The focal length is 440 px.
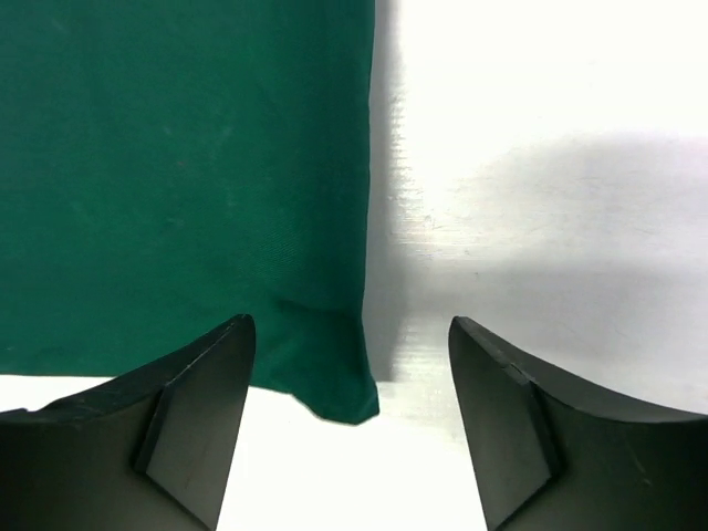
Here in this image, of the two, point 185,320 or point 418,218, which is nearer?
point 418,218

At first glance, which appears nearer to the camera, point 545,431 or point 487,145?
point 545,431

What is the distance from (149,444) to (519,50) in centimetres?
16.5

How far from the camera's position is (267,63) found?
0.525 ft

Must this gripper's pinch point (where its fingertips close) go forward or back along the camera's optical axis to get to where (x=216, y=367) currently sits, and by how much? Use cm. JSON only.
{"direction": "back", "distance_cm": 3.8}

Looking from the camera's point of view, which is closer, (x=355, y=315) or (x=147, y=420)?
(x=147, y=420)

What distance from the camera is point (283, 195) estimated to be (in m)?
0.173

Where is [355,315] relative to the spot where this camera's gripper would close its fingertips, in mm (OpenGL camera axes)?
(5, -3, -33)

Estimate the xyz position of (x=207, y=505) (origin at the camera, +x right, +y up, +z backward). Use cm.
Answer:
(-3.5, -5.8, -10.5)

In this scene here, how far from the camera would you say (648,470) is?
5.1 cm

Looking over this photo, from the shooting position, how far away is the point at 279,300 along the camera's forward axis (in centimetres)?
18.7

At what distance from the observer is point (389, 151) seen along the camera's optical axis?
174 mm

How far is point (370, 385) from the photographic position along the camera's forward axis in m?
0.184

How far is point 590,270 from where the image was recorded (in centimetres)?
16.3

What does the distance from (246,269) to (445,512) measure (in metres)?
0.144

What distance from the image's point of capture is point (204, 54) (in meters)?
0.163

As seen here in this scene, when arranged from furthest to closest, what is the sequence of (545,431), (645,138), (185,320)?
(185,320) > (645,138) > (545,431)

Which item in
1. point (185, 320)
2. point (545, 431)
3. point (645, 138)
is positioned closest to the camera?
point (545, 431)

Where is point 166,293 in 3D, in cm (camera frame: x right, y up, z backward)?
(-8.5, -1.4, -19.8)

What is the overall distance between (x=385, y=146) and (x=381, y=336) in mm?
81

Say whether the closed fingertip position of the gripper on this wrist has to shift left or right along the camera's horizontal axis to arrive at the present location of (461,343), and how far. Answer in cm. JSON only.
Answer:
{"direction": "right", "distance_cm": 3.6}

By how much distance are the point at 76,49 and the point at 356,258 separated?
5.57 inches

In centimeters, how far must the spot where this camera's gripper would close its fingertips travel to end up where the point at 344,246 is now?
3.6

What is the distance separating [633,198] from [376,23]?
0.115 meters

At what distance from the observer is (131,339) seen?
20.9 centimetres

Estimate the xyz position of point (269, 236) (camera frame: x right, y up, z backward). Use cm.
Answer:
(-3.4, 1.1, -17.9)

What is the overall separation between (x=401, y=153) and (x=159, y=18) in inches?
4.11
